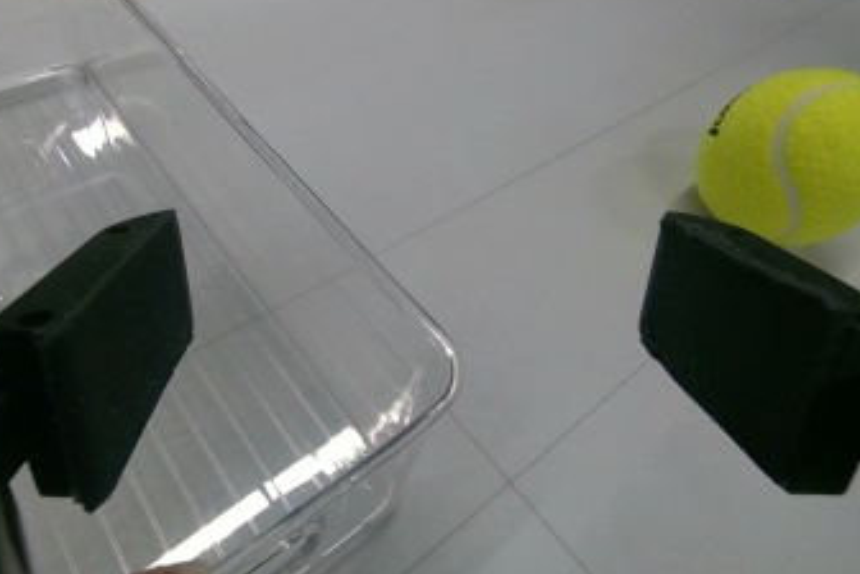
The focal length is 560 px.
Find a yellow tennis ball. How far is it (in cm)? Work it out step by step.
Position in the image: (804, 149)
Opposite edges: (803, 70), (803, 242)
Size in the image = 242 - 70 = 172 px
Real size: about 6.3 cm
Distance = focal length * real size / size in the image = 560 * 6.3 / 172 = 20.5 cm
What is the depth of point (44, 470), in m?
0.070
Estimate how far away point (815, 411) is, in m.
0.067
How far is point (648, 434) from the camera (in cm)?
17.8
